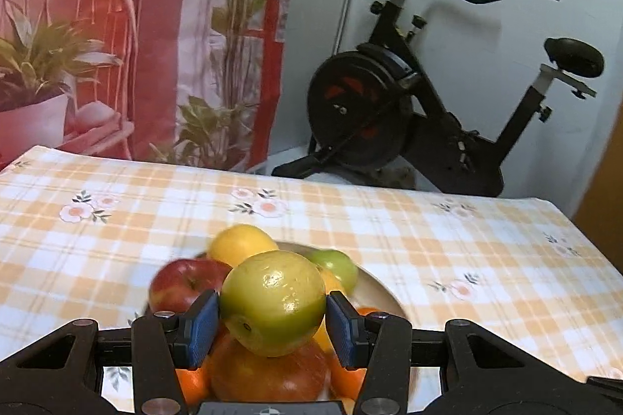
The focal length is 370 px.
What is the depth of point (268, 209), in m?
0.42
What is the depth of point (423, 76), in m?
1.16
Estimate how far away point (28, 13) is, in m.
0.39
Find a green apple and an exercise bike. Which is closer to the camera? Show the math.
Green apple: at (326, 256), depth ≈ 28.5 cm
Exercise bike: at (365, 121), depth ≈ 134.3 cm
Depths: 28.5 < 134.3
Answer: green apple
